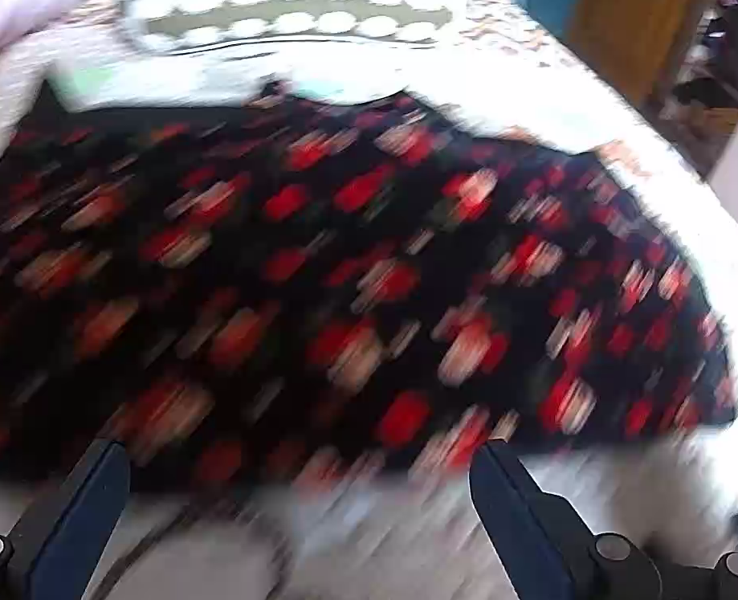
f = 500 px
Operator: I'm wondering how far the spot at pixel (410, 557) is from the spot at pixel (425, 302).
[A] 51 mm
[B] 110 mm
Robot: [B] 110 mm
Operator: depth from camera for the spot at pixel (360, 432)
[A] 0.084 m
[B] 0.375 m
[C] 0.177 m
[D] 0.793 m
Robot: [C] 0.177 m
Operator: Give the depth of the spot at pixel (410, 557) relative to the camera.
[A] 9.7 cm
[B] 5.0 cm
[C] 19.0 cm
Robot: [C] 19.0 cm
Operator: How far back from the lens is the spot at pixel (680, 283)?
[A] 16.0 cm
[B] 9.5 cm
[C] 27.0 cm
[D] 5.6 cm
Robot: [C] 27.0 cm
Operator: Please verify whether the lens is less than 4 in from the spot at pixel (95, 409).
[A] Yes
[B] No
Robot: [B] No
